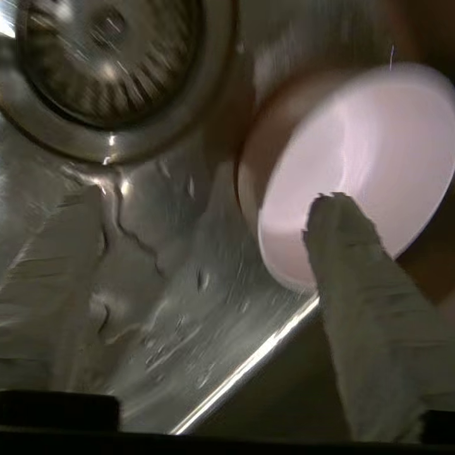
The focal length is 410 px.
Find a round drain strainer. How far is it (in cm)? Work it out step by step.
Position in the image: (107, 48)
Endpoints: (22, 64), (191, 64)
Apparent size = 191 - 22 = 169 px
Physical size ≈ 7.9 cm
Depth = focal length · physical size / apparent size = 410 · 7.9 / 169 = 19.2 cm
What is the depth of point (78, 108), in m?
0.195
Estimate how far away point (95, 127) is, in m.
0.202
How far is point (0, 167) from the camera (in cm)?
19.6
